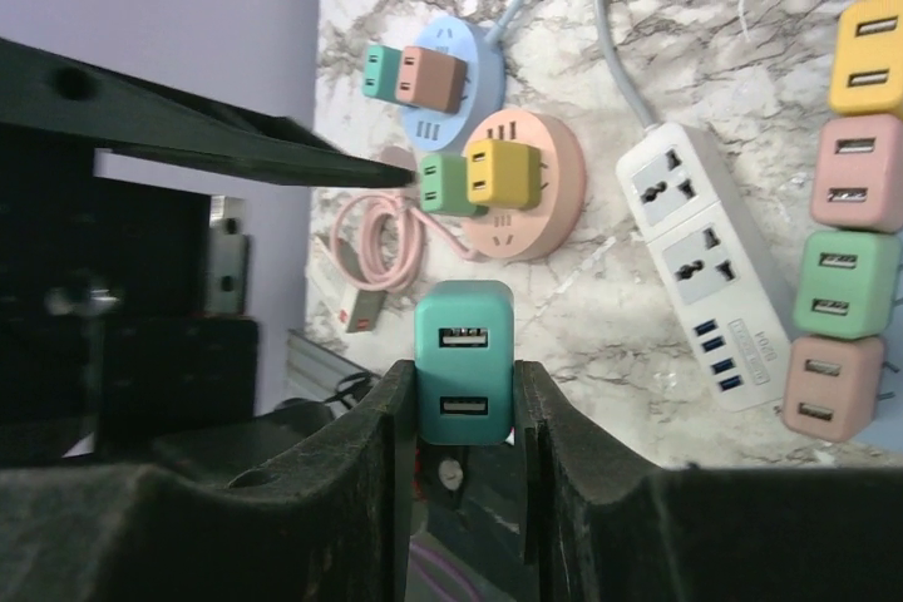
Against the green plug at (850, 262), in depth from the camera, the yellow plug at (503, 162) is farther.
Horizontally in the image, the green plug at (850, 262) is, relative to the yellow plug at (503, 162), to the right.
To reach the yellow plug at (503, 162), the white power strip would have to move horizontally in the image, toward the left.
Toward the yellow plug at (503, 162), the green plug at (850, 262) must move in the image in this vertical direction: up.
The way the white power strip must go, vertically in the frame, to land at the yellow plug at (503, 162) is up.
